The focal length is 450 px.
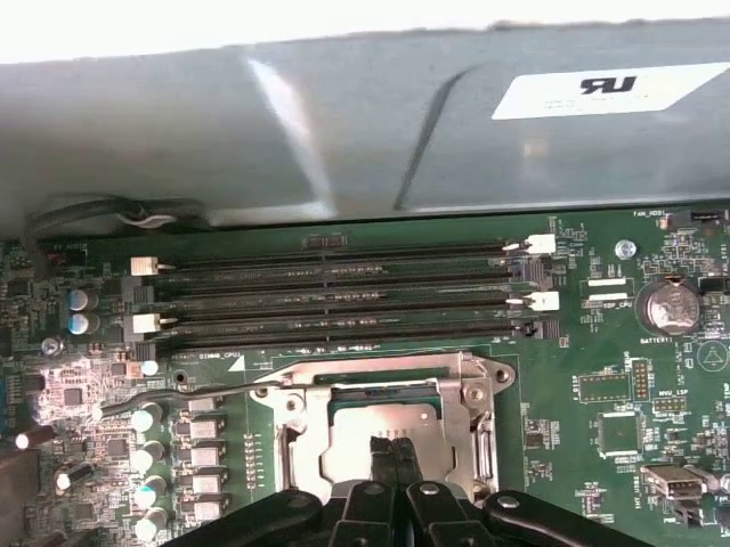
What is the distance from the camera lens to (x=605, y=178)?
0.433ft

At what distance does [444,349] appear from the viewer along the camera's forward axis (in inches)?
6.88

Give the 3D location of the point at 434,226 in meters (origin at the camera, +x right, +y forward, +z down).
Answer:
(0.027, 0.177, -0.021)

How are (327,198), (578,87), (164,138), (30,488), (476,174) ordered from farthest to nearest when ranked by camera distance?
(30,488) > (327,198) > (476,174) > (164,138) > (578,87)

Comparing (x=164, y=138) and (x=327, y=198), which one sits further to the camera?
(x=327, y=198)

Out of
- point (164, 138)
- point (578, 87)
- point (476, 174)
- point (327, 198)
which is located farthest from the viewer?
point (327, 198)

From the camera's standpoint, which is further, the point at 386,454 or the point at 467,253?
the point at 467,253

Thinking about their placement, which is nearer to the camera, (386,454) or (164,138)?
(164,138)

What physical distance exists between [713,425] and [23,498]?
0.877ft

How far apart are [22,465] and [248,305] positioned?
0.103 meters

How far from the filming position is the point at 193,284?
6.85 inches

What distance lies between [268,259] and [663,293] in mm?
153

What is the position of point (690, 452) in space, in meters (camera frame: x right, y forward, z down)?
(0.128, 0.176, 0.069)

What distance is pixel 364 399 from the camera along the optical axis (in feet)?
0.558

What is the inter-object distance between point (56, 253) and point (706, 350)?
0.261 metres

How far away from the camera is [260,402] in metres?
0.175

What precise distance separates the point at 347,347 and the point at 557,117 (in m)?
0.117

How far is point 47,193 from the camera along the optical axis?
12.6 cm

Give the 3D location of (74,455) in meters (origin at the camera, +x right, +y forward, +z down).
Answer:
(-0.114, 0.175, 0.069)

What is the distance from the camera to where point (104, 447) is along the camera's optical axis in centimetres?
17.5

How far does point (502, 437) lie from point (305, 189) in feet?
0.397

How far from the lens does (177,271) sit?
0.568 ft

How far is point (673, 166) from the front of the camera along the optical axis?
0.405 feet
